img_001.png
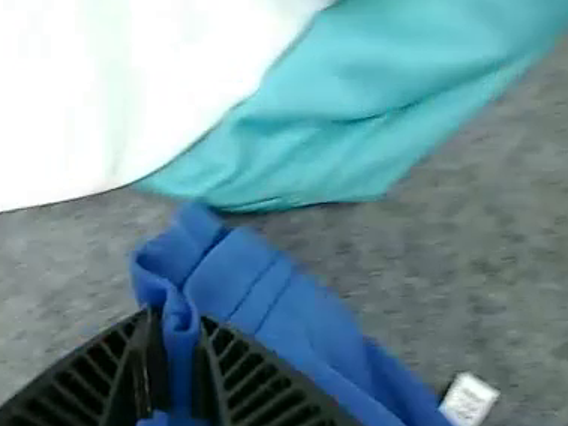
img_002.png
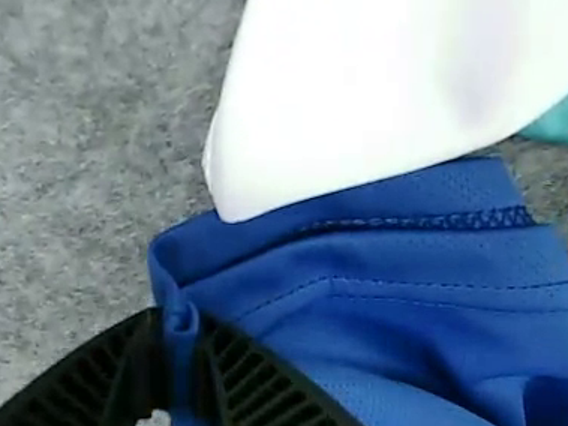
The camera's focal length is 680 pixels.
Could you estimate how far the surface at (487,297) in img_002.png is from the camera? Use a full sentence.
The surface at (487,297) in img_002.png lies at roughly 15cm from the camera.
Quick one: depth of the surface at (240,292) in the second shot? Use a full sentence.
The range from the camera to the surface at (240,292) in the second shot is 14cm.
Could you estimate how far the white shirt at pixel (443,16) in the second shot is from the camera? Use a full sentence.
The distance between the camera and the white shirt at pixel (443,16) in the second shot comes out to 11cm.
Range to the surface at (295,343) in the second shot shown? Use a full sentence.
The image puts the surface at (295,343) in the second shot shown at a depth of 15cm.
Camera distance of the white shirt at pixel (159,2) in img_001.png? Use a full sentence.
Seen from the camera, the white shirt at pixel (159,2) in img_001.png lies at a depth of 17cm.
